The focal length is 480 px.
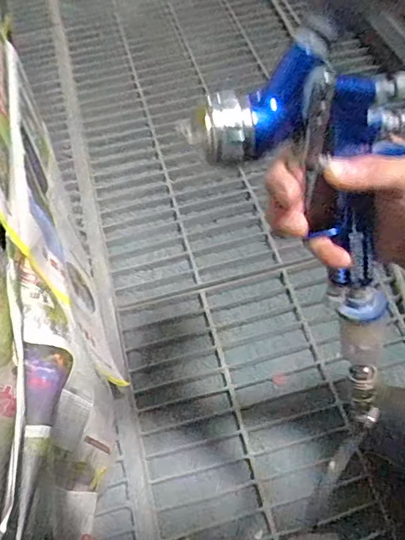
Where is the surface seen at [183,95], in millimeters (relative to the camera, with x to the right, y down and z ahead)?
(-55, -497, 1376)

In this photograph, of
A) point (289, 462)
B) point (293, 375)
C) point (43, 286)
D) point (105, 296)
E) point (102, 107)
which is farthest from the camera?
point (102, 107)

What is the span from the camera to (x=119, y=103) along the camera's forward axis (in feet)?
4.501

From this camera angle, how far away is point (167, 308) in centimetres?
102.4

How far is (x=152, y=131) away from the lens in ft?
4.304

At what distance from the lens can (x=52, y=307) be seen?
55.4 centimetres

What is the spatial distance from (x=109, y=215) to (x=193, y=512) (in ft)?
2.231

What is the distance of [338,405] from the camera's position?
886 millimetres

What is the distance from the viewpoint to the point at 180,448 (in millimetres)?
860

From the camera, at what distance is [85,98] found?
136.9 cm

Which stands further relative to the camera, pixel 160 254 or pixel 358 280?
pixel 160 254

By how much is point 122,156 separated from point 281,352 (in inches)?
26.60

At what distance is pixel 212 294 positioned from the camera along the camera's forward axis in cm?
103.5

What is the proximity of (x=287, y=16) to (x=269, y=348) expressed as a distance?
1208mm

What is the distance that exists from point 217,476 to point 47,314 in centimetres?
47.6

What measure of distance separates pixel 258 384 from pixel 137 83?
3.119ft

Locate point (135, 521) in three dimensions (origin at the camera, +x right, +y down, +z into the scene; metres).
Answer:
(-0.112, 0.420, 0.798)

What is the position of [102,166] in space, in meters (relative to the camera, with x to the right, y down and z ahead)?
(-0.261, -0.269, 1.250)

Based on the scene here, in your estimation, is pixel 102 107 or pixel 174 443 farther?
pixel 102 107

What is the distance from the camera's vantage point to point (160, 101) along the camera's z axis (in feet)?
4.487

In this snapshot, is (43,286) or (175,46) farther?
(175,46)

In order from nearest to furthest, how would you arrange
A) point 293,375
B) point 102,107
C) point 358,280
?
point 358,280 → point 293,375 → point 102,107

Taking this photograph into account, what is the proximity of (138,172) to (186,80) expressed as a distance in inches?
14.05
